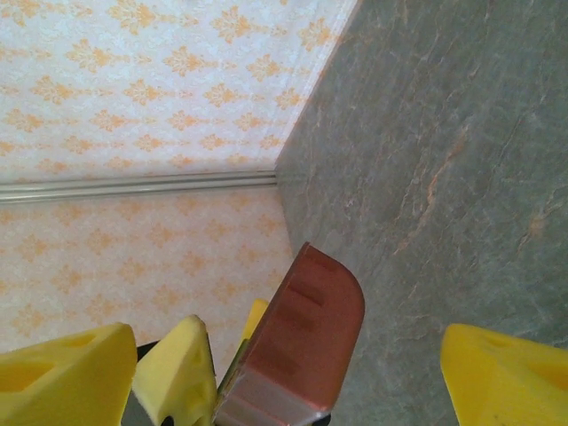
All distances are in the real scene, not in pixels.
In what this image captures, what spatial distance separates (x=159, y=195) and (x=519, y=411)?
823 millimetres

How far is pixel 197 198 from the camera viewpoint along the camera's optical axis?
0.833 m

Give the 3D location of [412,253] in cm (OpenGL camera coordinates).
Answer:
(14.5, -5.1, -40.4)

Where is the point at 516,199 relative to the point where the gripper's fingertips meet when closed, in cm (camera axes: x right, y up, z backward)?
(18.5, 4.4, -18.5)

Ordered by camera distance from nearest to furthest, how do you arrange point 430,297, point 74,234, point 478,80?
point 478,80 → point 430,297 → point 74,234

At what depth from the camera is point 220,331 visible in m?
0.734

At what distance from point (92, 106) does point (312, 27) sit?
0.369 meters

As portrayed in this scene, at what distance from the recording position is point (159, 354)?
0.478 ft

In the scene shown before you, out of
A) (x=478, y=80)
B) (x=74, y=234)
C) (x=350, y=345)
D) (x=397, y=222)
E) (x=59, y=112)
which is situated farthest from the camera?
(x=74, y=234)

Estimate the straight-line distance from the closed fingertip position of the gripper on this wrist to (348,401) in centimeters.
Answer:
58.1

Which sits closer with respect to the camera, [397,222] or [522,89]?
[522,89]

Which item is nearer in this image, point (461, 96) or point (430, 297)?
point (461, 96)

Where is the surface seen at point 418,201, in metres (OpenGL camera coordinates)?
(0.146, 0.010, -0.387)

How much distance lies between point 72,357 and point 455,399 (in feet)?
0.294

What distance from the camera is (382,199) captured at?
1.468 feet

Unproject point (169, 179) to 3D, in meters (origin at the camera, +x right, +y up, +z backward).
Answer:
(-0.273, 0.070, -0.803)

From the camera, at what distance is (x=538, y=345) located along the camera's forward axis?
0.077 meters

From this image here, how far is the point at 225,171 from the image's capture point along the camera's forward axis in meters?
0.849

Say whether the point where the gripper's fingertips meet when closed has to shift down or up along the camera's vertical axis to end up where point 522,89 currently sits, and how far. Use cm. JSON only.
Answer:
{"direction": "up", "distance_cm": 12.9}

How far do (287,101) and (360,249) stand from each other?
1.020 ft

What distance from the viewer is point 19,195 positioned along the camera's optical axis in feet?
2.302

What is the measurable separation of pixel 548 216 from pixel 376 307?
0.270 metres

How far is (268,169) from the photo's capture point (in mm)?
881

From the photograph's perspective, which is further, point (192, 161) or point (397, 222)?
point (192, 161)

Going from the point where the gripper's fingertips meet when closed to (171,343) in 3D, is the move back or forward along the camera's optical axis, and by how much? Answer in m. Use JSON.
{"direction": "forward", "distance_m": 0.053}

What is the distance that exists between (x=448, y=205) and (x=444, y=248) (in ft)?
0.149

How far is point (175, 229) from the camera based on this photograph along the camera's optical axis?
790mm
